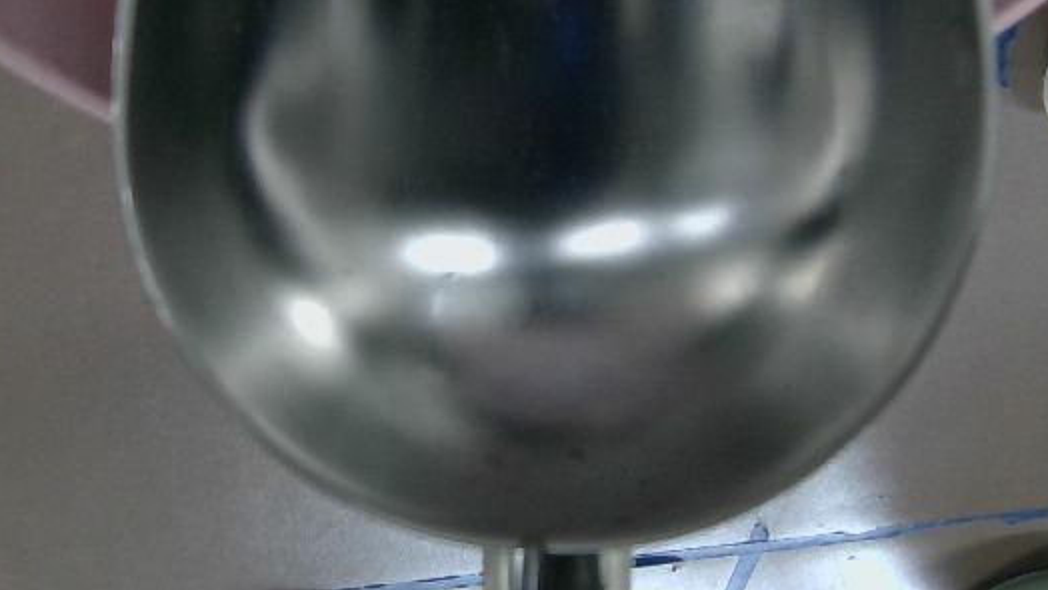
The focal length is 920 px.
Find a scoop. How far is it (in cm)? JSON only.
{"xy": [555, 79], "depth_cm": 9.2}
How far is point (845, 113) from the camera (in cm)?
10.0
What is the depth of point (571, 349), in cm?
9.4
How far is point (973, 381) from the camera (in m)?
0.370
